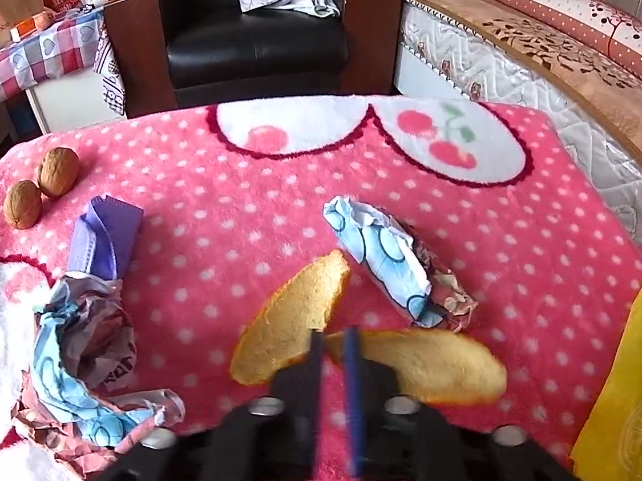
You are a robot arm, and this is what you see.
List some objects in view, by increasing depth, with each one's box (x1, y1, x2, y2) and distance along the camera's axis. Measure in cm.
1. crumpled blue paper: [30, 273, 155, 447], 7.2 cm
2. orange peel: [324, 329, 507, 405], 12.8 cm
3. orange peel: [230, 249, 350, 385], 13.4 cm
4. crumpled blue paper: [323, 196, 443, 328], 15.4 cm
5. walnut: [38, 147, 80, 198], 18.7 cm

